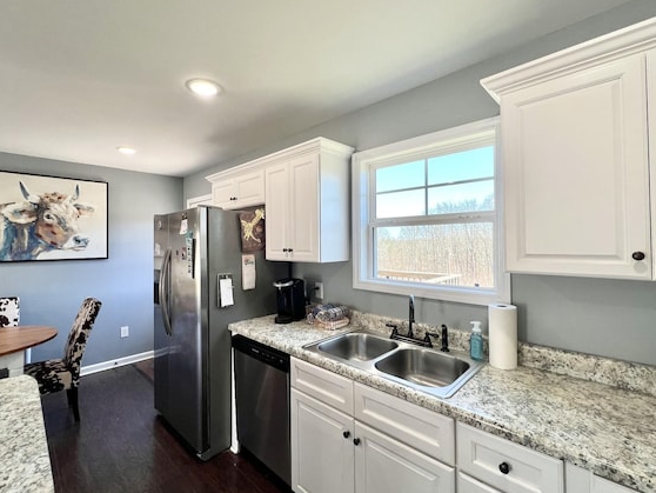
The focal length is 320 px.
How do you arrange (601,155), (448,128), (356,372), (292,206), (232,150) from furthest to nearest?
1. (232,150)
2. (292,206)
3. (448,128)
4. (356,372)
5. (601,155)

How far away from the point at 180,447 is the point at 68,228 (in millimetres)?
2715

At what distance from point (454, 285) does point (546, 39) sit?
4.34 feet

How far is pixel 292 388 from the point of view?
188 cm

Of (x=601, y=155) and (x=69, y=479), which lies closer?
(x=601, y=155)

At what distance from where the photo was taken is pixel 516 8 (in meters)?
1.36

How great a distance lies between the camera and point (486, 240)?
185 centimetres

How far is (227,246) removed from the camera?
2.37m

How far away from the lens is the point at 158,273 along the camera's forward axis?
273cm

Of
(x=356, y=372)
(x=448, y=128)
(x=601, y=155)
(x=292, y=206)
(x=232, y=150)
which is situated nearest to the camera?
(x=601, y=155)

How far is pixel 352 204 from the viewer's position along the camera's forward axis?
2356mm

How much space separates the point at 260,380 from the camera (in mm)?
2107

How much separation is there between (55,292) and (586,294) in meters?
4.63

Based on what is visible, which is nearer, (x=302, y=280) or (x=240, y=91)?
(x=240, y=91)

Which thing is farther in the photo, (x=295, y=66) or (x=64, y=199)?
(x=64, y=199)

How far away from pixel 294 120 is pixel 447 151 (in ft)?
4.03

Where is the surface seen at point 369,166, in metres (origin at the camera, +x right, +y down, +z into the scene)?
(0.30, -0.58, 2.33)

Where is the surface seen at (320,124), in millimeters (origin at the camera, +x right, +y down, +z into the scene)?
(-64, -1001, 2596)

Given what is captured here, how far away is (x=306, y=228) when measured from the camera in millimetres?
2214

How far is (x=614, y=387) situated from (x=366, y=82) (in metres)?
1.93

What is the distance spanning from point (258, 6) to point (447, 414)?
1.79 m

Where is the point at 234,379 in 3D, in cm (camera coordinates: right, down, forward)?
(-68, 96, 234)

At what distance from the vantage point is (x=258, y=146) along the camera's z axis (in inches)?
126
